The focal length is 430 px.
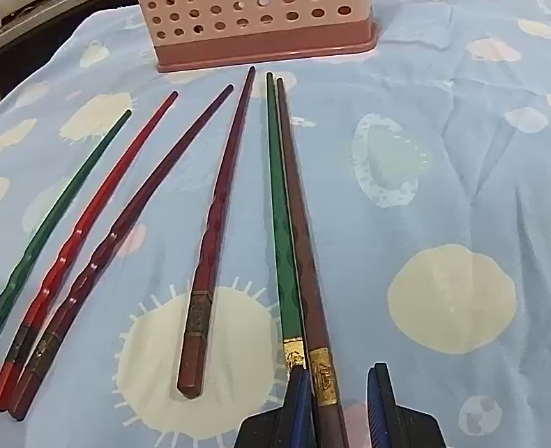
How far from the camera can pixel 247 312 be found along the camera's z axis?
0.514ft

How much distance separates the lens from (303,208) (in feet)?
0.617

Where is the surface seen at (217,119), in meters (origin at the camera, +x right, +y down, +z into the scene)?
(-0.037, -0.065, 0.264)

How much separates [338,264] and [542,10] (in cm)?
35.9

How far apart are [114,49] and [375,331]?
1.425 feet

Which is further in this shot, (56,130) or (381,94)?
(56,130)

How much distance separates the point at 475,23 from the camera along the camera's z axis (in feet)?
1.022

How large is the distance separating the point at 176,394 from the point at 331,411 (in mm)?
54

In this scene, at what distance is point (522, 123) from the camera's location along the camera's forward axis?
201 millimetres

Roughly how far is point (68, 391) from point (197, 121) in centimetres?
17.7

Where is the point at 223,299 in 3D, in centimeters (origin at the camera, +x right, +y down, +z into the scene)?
(-2.0, 2.8, 16.3)

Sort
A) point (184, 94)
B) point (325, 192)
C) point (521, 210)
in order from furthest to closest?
1. point (184, 94)
2. point (325, 192)
3. point (521, 210)

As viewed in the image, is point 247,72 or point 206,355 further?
point 247,72

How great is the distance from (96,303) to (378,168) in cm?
14.1

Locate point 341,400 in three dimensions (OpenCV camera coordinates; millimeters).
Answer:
(20, 54, 125)

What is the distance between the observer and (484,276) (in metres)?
0.144

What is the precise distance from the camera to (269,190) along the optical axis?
20.3 cm

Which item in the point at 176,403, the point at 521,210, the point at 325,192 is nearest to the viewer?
the point at 176,403

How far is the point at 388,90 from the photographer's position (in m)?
0.249

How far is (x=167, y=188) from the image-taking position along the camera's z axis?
0.731 ft

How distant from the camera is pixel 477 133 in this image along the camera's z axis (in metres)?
0.202

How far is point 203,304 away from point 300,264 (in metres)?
0.040

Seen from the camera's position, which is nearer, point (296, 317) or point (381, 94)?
point (296, 317)
